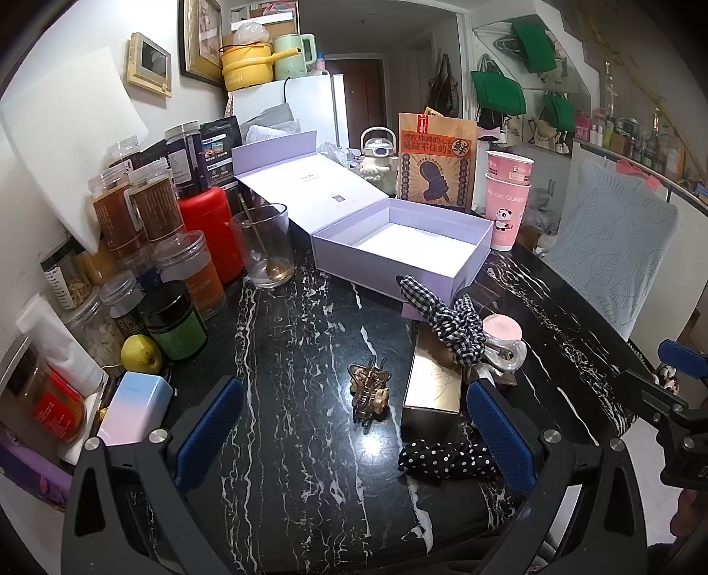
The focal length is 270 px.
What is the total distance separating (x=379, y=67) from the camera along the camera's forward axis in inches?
112.84

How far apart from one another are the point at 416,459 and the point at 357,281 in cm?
26.3

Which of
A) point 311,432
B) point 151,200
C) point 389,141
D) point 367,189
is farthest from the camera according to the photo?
point 389,141

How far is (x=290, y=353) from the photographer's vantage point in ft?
0.968

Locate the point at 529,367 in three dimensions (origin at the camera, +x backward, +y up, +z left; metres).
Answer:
(-0.246, -0.074, -0.194)

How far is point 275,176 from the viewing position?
467 mm

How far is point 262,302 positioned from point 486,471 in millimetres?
341

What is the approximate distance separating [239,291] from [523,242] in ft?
6.178

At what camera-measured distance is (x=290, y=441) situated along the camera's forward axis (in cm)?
21.0

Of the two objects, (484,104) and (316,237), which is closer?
(316,237)

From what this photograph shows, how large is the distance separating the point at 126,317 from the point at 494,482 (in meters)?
0.427

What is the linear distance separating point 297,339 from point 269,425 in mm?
112

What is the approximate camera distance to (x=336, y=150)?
2.088 ft

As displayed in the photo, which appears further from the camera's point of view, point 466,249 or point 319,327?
point 466,249

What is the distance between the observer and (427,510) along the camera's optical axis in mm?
153

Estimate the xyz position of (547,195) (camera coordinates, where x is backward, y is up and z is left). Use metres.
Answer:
(-1.748, 0.880, -1.651)

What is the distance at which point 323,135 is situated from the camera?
1044mm

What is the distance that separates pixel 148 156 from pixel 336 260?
1.319 feet

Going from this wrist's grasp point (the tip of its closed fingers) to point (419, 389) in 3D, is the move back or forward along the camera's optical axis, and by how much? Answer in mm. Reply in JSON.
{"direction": "forward", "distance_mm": 72}

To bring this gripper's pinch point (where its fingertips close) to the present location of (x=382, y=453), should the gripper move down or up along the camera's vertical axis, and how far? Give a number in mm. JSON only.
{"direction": "down", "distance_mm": 92}

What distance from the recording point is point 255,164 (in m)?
0.469

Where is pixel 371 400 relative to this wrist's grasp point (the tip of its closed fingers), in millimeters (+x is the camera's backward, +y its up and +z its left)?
(-91, -52, -16)

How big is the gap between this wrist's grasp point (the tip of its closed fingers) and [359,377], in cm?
11.5

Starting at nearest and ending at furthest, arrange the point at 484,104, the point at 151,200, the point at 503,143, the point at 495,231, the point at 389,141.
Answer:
the point at 151,200 → the point at 495,231 → the point at 389,141 → the point at 484,104 → the point at 503,143

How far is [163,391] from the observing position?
8.83 inches

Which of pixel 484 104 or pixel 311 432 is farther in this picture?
pixel 484 104

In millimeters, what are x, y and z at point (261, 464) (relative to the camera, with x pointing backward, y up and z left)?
(-191, -141, 78)
